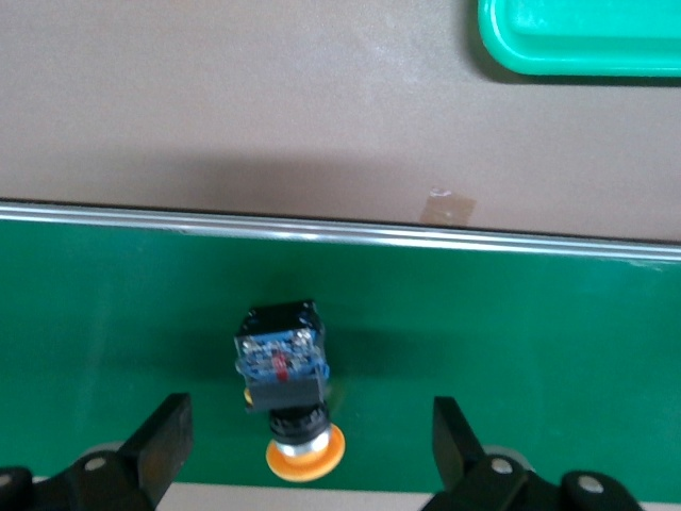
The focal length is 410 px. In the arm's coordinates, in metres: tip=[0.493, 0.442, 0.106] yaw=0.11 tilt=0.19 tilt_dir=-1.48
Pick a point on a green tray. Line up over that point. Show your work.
Green tray: pixel (597, 37)
Going straight down, the gripper lands at: (316, 398)
Gap right in the image: about 0.149 m
Gap up in the image: about 0.151 m
Image right, in the arm's axes = (cos(yaw), sin(yaw)) = (cos(0.11), sin(0.11)) = (0.994, 0.110)
Image up, in the arm's axes = (-sin(yaw), cos(yaw)) = (-0.110, 0.994)
Move = gap right * image right + gap up * image up = 0.149 * (0.994, 0.110) + 0.151 * (-0.110, 0.994) = (0.131, 0.166) m
Target = tip + move = (0.493, 0.442) + (0.131, 0.166) = (0.624, 0.608) m
Distance to move = sqrt(0.131^2 + 0.166^2) = 0.211 m
Lined up to begin with (within 0.02 m)? 0.211 >= 0.02, so no
